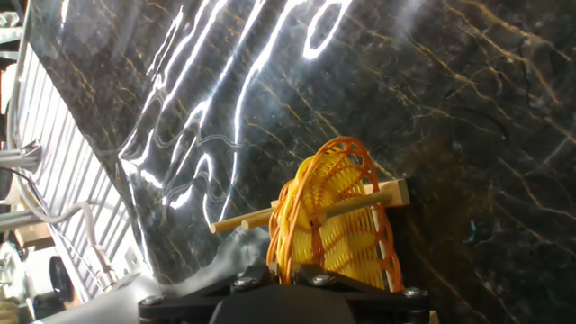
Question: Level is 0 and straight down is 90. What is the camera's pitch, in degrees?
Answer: 46°

